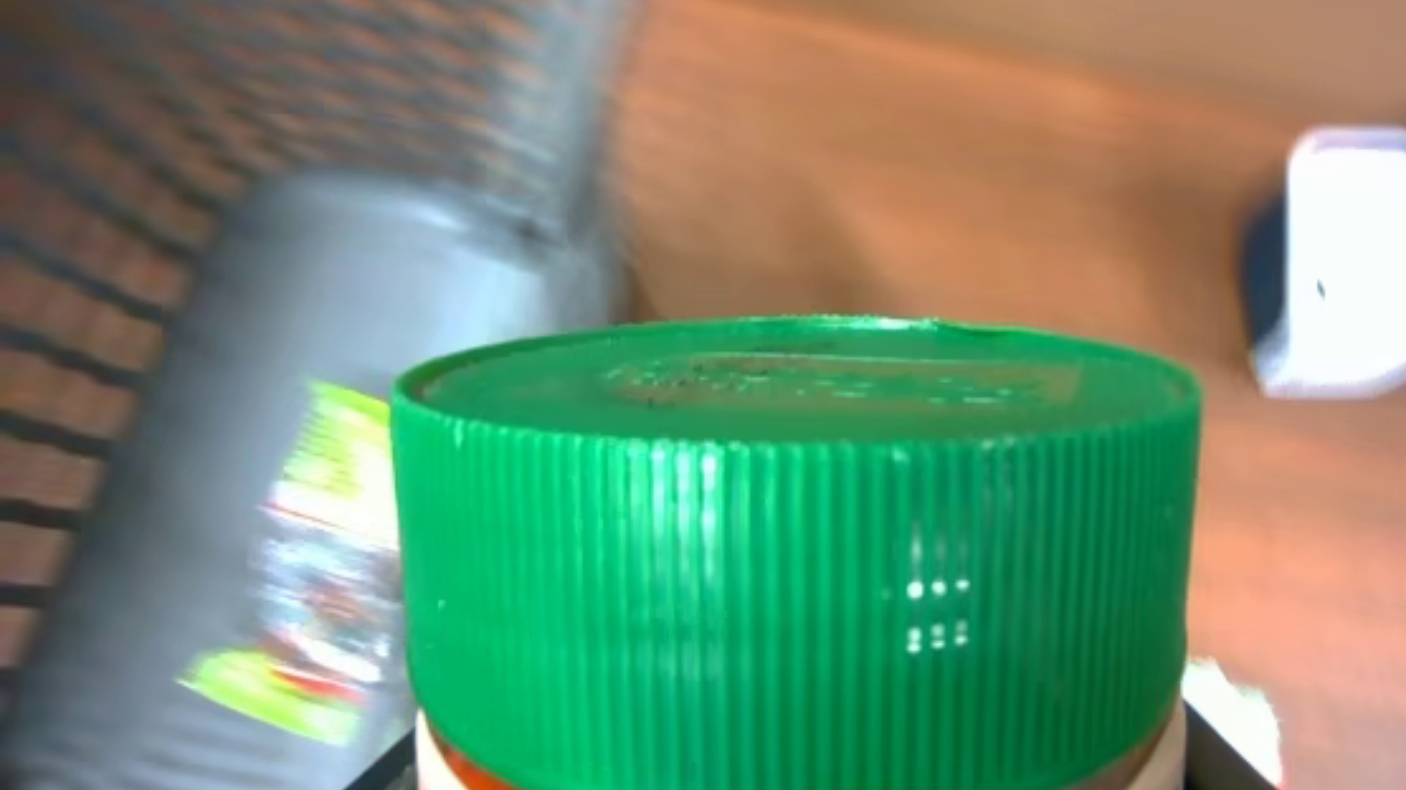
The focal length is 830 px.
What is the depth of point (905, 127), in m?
0.561
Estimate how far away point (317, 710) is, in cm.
40.8
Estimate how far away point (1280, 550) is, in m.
0.484
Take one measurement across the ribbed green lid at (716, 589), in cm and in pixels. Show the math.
True size: about 6.2 cm
Opposite edges: (406, 589), (1184, 589)
Size in pixels = 1184 - 406 = 778 px
